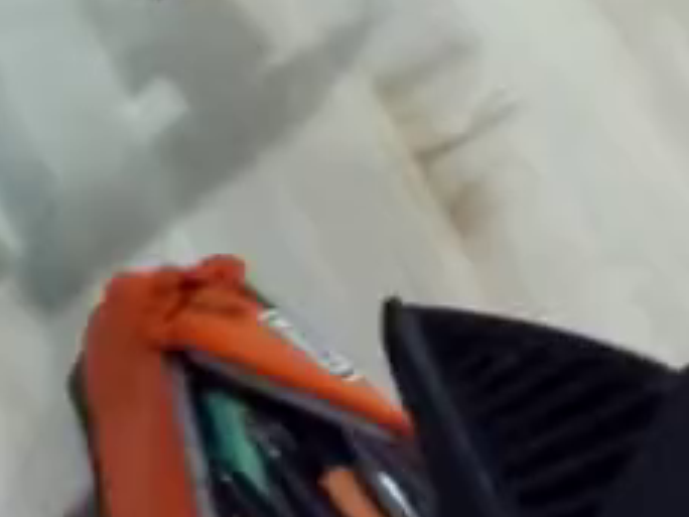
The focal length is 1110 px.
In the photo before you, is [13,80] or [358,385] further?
[13,80]

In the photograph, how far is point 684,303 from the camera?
42.6 centimetres

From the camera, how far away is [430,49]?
1.493 feet

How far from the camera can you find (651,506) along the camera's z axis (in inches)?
5.32

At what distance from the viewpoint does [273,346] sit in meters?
0.332

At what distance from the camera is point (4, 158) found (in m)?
0.440

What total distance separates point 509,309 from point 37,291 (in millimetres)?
178

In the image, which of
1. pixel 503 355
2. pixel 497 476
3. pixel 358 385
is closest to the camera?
pixel 497 476

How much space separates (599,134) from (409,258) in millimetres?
87

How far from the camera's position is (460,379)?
0.533 ft

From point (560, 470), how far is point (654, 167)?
315 millimetres

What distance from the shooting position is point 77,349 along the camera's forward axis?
41.7 cm

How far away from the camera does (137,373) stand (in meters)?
0.338

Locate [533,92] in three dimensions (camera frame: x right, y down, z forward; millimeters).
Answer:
(71, -65, 450)

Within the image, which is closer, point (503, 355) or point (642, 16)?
point (503, 355)

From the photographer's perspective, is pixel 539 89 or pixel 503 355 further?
pixel 539 89

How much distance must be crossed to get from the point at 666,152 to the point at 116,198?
0.209 m

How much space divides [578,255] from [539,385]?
279 mm

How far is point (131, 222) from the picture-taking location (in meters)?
0.432

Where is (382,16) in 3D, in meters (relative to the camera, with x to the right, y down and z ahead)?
(0.014, -0.099, 0.459)

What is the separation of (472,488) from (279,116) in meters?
0.316

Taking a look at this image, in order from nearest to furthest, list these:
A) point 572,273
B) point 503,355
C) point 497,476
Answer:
point 497,476 < point 503,355 < point 572,273

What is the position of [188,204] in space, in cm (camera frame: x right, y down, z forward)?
(-6.2, -2.2, 43.5)
